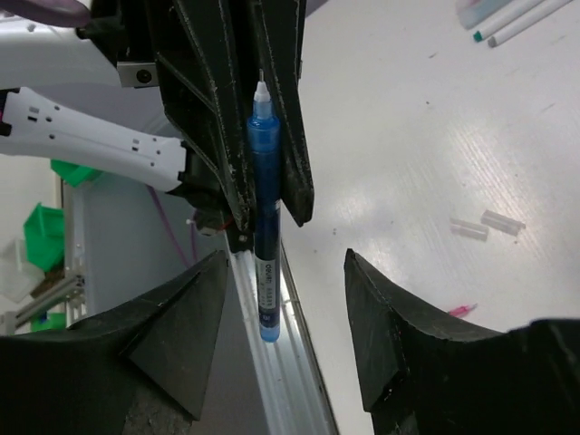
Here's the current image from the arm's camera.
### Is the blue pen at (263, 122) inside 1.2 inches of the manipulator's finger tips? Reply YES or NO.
NO.

